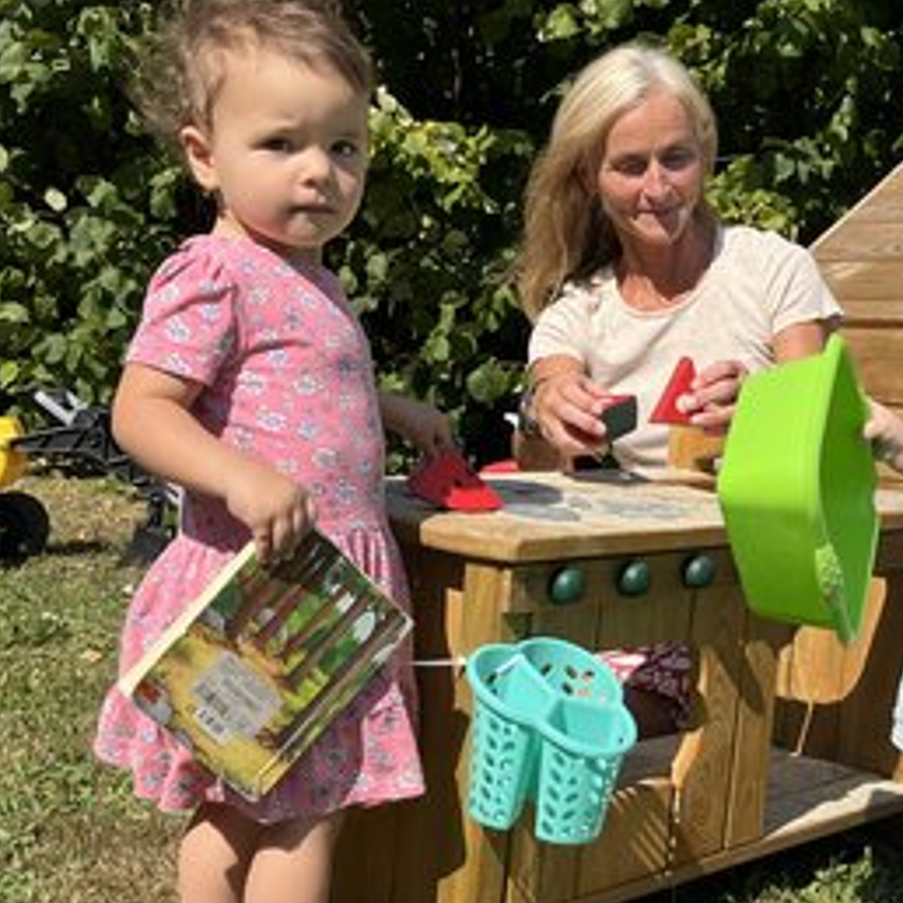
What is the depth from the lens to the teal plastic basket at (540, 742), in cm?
227.9
